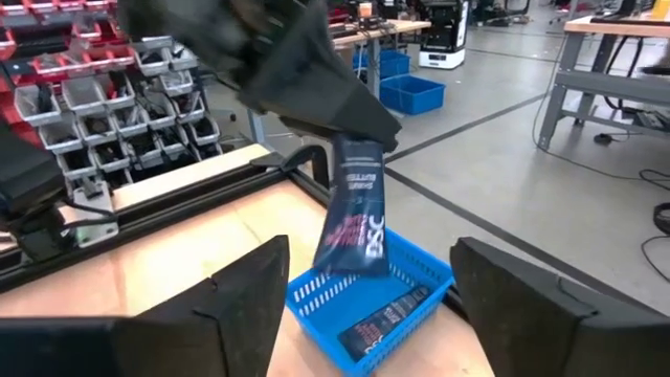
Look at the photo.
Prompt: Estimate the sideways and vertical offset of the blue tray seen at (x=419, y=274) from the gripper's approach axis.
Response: Right 3.2 in, then down 6.5 in

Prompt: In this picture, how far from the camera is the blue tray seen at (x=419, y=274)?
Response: Around 14.9 in

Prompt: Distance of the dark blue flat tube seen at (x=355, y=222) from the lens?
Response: Around 6.5 in

